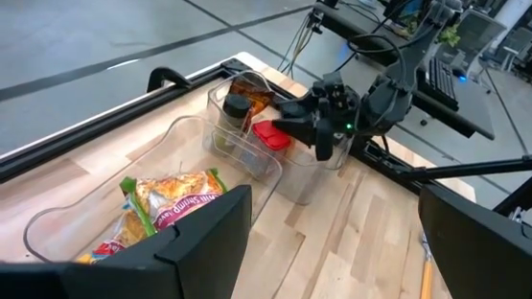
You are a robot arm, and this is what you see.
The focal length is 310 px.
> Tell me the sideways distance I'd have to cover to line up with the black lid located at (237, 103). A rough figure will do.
13 centimeters to the left.
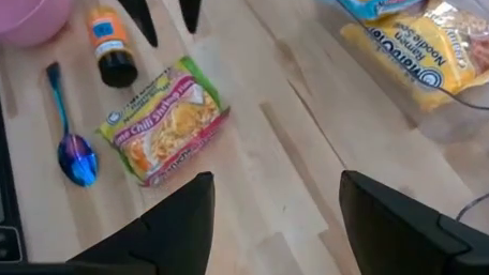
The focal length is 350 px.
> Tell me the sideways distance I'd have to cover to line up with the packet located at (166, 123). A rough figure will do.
10 centimeters to the left.
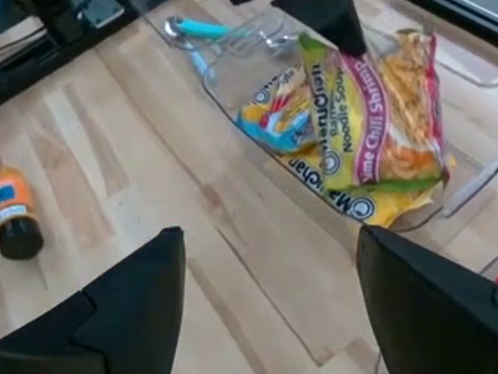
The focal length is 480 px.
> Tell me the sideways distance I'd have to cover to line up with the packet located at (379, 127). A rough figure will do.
10 centimeters to the right.
